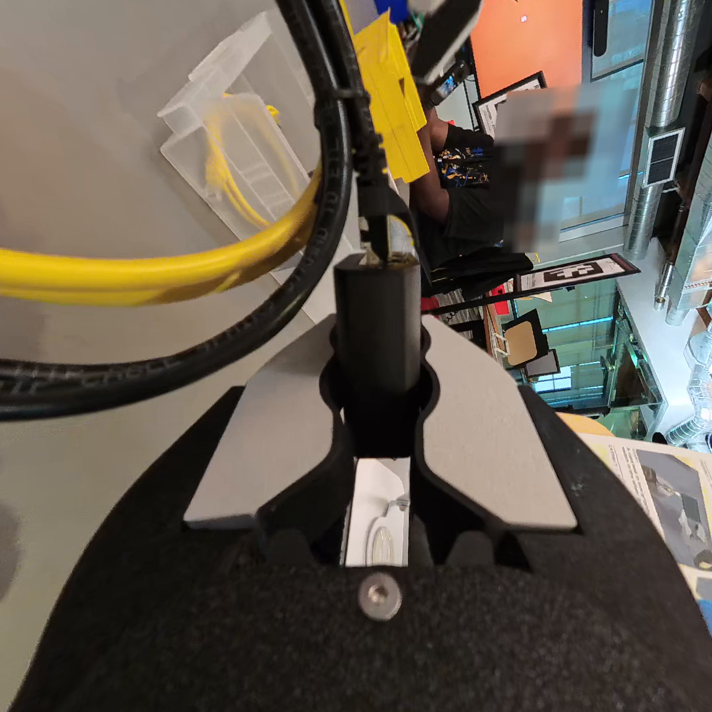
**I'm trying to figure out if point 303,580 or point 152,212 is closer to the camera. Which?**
point 303,580

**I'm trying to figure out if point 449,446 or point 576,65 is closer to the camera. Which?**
point 449,446

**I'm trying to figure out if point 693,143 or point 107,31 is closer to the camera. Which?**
point 107,31

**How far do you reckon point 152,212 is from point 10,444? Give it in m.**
0.168 m

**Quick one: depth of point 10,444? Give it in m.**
0.181 m

